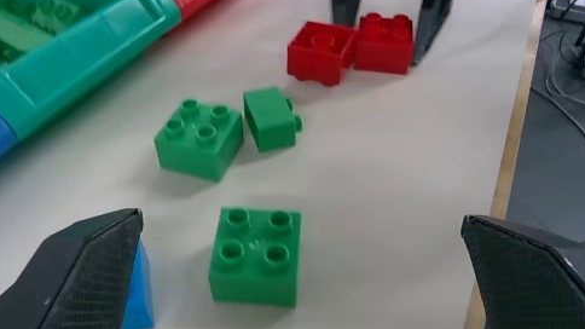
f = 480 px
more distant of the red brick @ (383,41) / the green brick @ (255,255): the red brick
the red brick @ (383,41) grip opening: 3.1 centimeters
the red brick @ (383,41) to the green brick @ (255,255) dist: 15.8 centimeters
